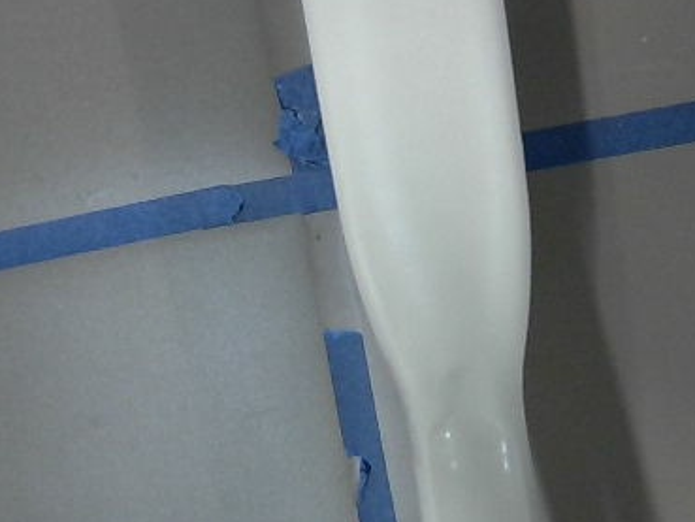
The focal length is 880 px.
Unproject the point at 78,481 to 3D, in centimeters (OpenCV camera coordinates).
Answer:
(-7.2, 5.9, 24.1)

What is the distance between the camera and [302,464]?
0.765ft

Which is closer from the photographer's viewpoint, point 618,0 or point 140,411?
point 618,0

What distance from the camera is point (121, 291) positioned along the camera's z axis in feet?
0.767

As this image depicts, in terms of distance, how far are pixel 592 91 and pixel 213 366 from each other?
0.120 meters

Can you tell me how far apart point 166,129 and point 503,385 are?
0.112 meters

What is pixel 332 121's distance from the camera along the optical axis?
0.172 meters

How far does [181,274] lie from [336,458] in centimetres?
6.3

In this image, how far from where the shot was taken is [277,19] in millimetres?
221

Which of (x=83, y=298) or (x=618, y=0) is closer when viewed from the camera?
(x=618, y=0)

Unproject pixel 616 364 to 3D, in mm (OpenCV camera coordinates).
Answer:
(69, 27, 220)

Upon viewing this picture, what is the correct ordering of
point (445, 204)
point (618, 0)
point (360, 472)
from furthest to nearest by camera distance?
point (360, 472) → point (618, 0) → point (445, 204)

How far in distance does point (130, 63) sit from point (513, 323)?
0.399 ft

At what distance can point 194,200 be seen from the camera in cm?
22.9

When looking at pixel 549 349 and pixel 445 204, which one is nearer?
pixel 445 204

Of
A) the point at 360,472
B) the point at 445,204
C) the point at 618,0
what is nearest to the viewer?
the point at 445,204

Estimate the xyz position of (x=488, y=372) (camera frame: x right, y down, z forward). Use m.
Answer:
(0.027, 0.022, 0.169)

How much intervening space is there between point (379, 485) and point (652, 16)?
0.452ft

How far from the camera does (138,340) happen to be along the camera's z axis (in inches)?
9.24

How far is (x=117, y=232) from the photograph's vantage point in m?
0.232

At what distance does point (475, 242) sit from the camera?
16.8 centimetres

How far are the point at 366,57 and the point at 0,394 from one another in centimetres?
14.2

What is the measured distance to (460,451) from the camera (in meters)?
0.168
